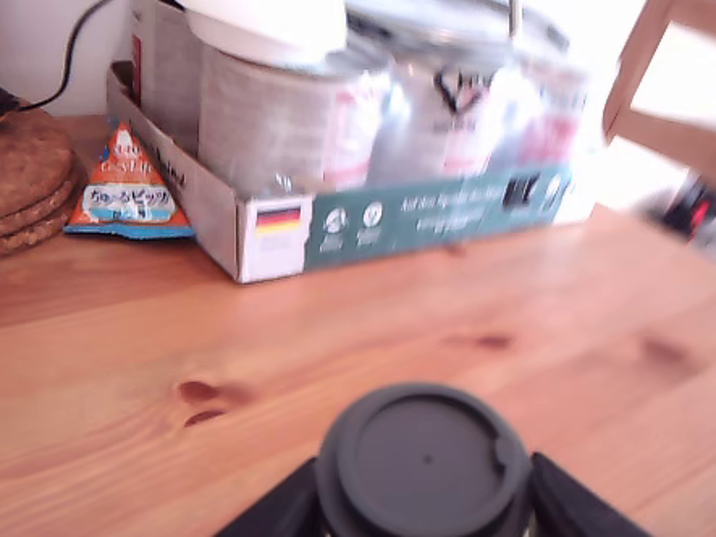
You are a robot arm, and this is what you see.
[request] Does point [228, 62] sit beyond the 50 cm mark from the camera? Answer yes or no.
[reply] no
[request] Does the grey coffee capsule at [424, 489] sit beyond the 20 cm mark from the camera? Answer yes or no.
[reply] no
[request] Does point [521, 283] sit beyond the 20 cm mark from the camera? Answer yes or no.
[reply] yes
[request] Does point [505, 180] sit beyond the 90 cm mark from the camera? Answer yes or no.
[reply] no
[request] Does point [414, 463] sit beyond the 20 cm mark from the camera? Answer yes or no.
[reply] no
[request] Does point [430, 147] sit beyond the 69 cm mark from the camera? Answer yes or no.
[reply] no
